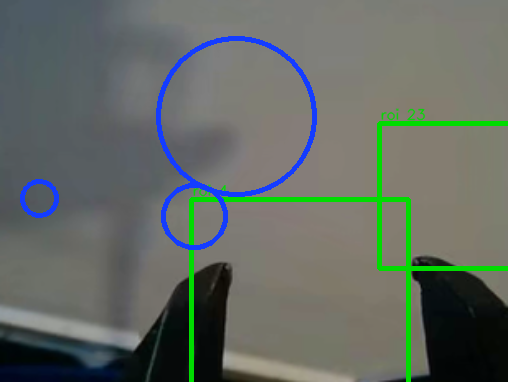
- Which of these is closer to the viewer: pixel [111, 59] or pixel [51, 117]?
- Pixel [111, 59].
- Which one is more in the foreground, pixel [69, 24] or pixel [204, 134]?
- Pixel [69, 24].
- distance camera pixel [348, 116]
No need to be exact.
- 23 centimeters.
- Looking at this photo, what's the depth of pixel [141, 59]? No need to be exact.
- 22 centimeters.
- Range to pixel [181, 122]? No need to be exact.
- 25 centimeters.
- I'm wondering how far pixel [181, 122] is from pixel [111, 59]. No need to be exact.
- 4 centimeters.
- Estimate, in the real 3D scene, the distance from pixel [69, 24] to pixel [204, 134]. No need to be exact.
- 7 centimeters.
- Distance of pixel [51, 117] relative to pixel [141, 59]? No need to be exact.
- 6 centimeters.
